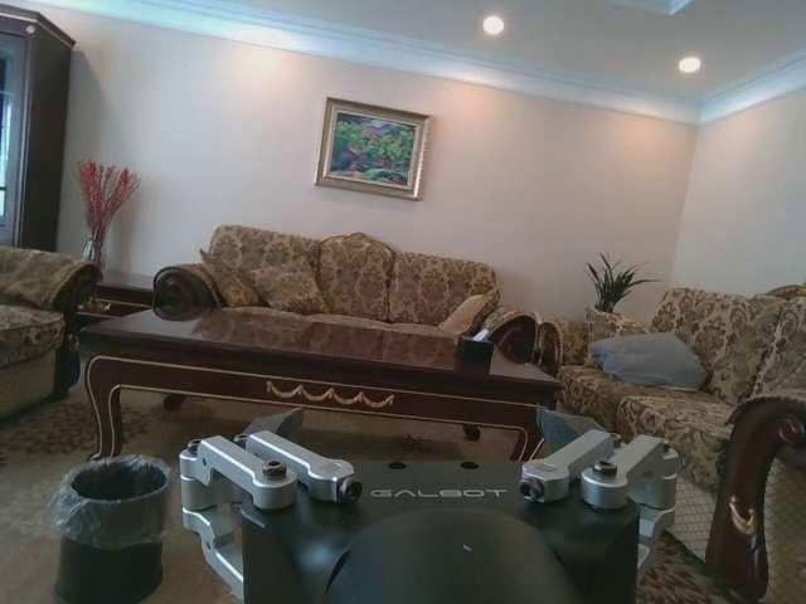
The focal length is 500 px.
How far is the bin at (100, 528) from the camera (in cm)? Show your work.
Actual size ~ 21.3 cm
Edges: (59, 528), (163, 530)
Size in pixels = sqrt((163 - 59)**2 + (530 - 528)**2) = 104 px
Depth = focal length * actual size / size in pixels = 500 * 21.3 / 104 = 102.4 cm
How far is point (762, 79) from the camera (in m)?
3.399
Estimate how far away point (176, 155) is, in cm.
356.3
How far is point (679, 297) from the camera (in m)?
2.712
